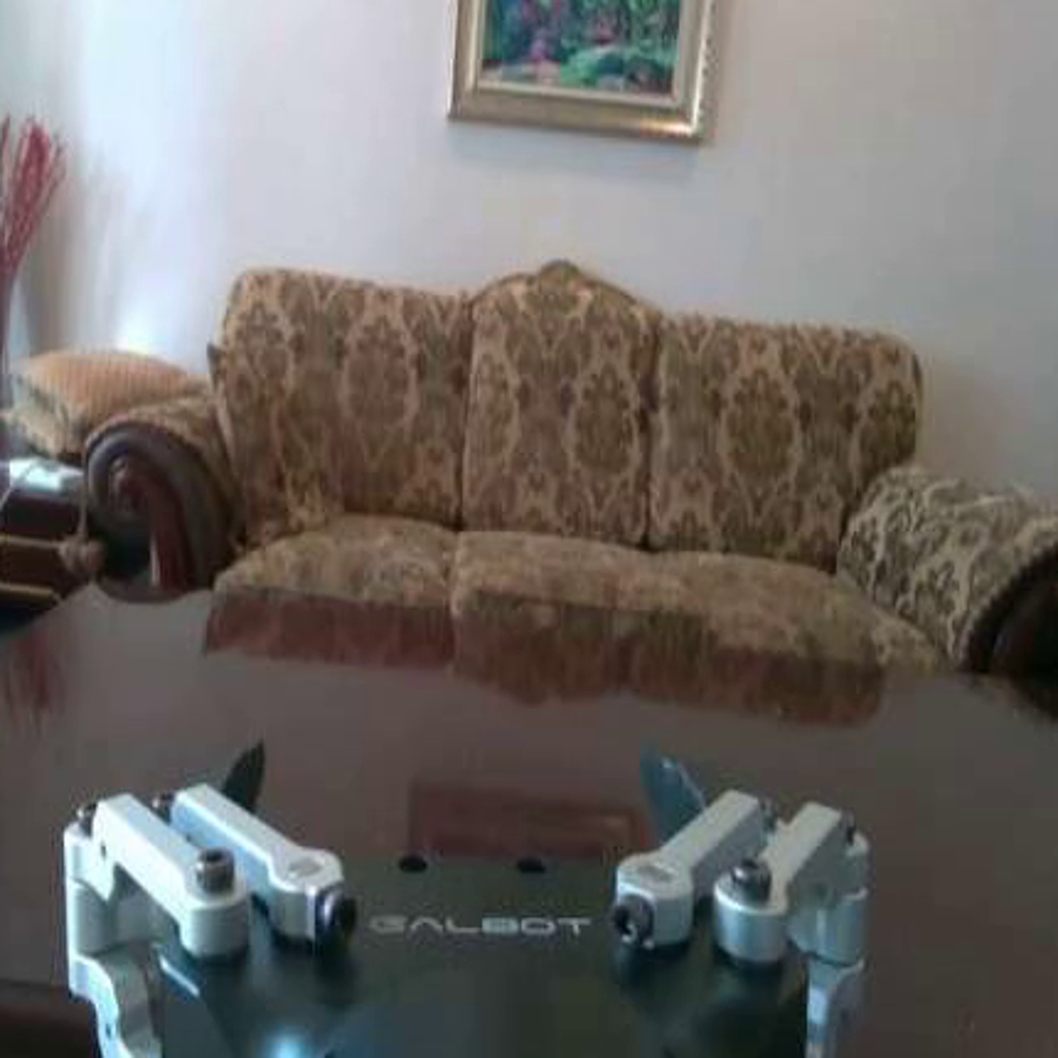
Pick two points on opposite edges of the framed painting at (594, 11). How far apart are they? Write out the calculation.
Physical size ≈ 79.0 cm
Opposite edges: (458, 1), (713, 21)
Size in pixels = sqrt((713 - 458)^2 + (21 - 1)^2) = 256 px
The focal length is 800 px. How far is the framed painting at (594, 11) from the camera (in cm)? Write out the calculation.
Distance = focal length * physical size / size in pixels = 800 * 79.0 / 256 = 246.9 cm
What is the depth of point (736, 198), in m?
2.554
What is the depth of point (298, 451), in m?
2.165
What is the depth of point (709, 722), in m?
1.122
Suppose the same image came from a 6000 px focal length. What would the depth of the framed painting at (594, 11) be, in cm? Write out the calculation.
Distance = focal length * physical size / size in pixels = 6000 * 79.0 / 256 = 1851.6 cm
